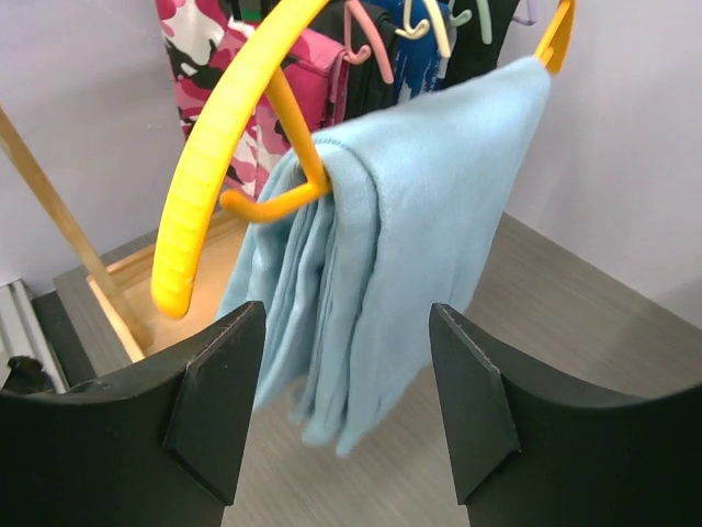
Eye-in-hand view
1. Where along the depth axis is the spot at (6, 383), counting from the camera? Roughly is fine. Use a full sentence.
From the viewpoint of this photo, the spot at (6, 383) is 44 centimeters away.
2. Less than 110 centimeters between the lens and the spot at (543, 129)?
yes
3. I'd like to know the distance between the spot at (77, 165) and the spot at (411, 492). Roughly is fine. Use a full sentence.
The vector from the spot at (77, 165) to the spot at (411, 492) has a length of 67 centimeters.
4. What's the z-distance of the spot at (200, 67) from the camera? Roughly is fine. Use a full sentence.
The spot at (200, 67) appears at a camera distance of 52 centimeters.
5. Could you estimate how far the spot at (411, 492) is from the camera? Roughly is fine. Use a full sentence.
From the lens, the spot at (411, 492) is about 48 centimeters away.
